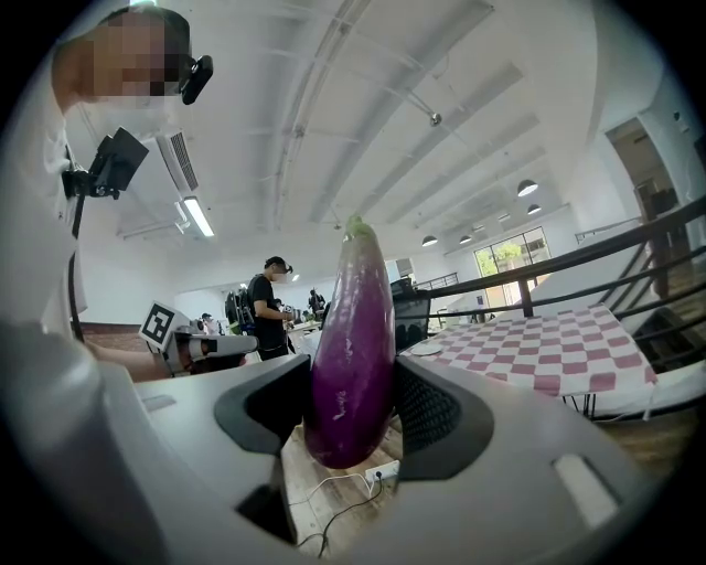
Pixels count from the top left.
Query: Estimate the distance from the camera to pixel (319,404).
Result: I'd say 0.2 feet.
Query: Answer this for the image: the eggplant located at (354,342) closer to the camera than pixel (290,243)?
Result: Yep
Query: Could you estimate how far pixel (223,141) is from the camera?
Result: 5.3 feet, roughly.
Query: Is the camera more than 4 feet away from pixel (342,124)?
Result: Yep
Query: In three-dimensional space, how far apart are pixel (342,124) and pixel (490,161)?
Result: Straight line: 12.1 feet.
Query: Tell me the distance between the camera and pixel (487,153).
Result: Depth: 9.2 feet.
Query: Find the real distance, not the image one, between the eggplant located at (354,342) and pixel (252,268).
Result: Around 15.8 feet.
Query: Could you tell me how far apart pixel (223,141) and pixel (487,153) really are?
Result: It comes to 17.4 feet.
